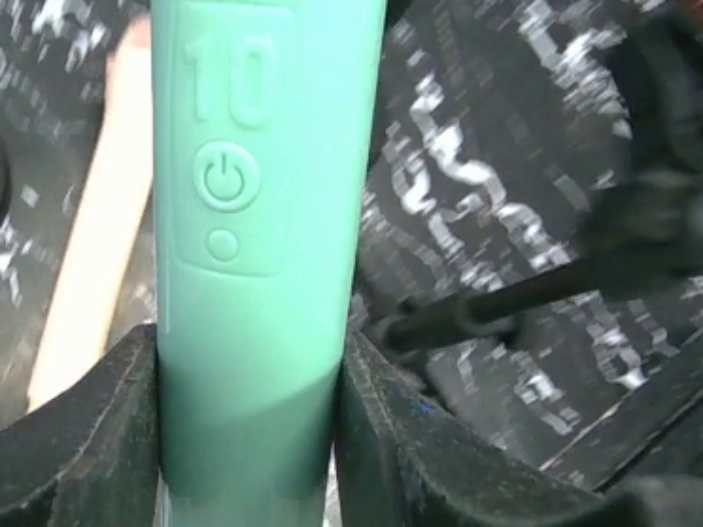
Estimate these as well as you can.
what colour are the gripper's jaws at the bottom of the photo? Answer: dark grey or black
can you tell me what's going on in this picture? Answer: a gripper's dark jaws are holding a smooth mint green object with a power symbol on it, above a dark surface with white markings and a few other items.
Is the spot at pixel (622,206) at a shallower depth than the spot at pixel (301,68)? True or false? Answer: false
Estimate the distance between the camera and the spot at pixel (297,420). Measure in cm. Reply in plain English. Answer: Depth: 12.2 cm.
